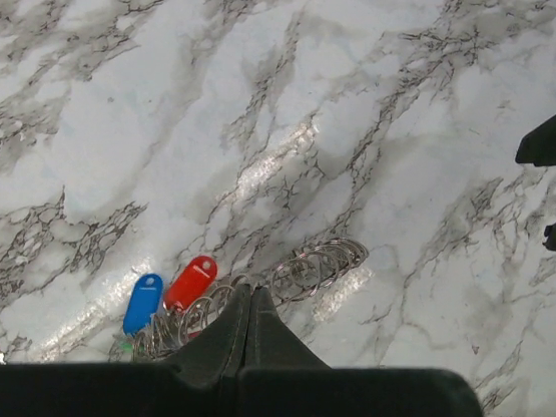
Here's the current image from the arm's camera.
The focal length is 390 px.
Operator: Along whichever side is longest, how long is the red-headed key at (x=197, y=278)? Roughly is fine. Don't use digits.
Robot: five centimetres
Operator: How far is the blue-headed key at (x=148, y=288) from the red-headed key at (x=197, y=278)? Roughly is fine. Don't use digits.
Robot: four centimetres
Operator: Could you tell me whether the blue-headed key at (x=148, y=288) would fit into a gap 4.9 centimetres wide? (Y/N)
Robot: Y
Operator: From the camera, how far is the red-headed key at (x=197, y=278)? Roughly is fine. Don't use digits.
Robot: twenty-nine centimetres
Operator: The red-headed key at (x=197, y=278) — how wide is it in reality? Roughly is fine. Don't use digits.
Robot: two centimetres
